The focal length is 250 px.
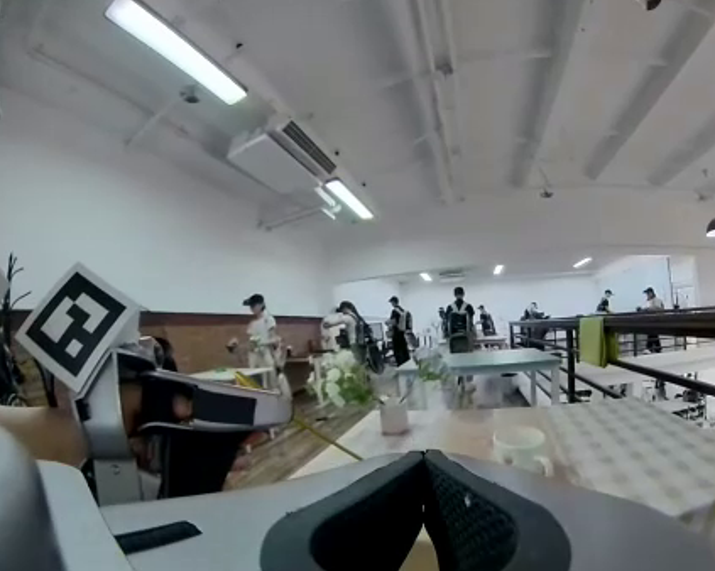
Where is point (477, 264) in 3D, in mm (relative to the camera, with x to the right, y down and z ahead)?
(2015, -412, 4050)

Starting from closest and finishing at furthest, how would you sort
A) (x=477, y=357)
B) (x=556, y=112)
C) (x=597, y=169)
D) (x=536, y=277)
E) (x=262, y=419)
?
1. (x=262, y=419)
2. (x=477, y=357)
3. (x=556, y=112)
4. (x=597, y=169)
5. (x=536, y=277)

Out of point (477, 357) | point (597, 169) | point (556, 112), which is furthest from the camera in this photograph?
point (597, 169)

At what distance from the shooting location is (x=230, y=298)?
3.135 meters

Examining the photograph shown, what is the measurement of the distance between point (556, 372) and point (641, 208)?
430.1 cm

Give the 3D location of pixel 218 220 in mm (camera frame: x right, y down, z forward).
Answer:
(-1705, -818, 3112)

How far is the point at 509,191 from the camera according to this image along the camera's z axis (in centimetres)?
384.3

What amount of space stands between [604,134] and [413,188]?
289.7cm

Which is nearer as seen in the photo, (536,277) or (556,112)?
(556,112)

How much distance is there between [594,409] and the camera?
1.578 feet

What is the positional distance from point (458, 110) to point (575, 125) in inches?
61.82

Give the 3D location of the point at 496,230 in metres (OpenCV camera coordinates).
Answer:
(2.303, -1.016, 3.944)

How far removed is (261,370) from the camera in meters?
2.418

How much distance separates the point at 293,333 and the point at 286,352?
332 millimetres

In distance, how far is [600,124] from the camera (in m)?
2.123

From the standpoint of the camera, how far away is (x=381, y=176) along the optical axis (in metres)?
3.658

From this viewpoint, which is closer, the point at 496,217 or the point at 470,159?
the point at 470,159

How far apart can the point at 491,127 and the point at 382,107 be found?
4.405 ft

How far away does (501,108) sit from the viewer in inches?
93.53

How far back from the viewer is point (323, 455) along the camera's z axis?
553 mm

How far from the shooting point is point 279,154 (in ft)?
7.512

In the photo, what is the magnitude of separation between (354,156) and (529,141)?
2322 mm

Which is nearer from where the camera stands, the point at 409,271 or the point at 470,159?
the point at 470,159
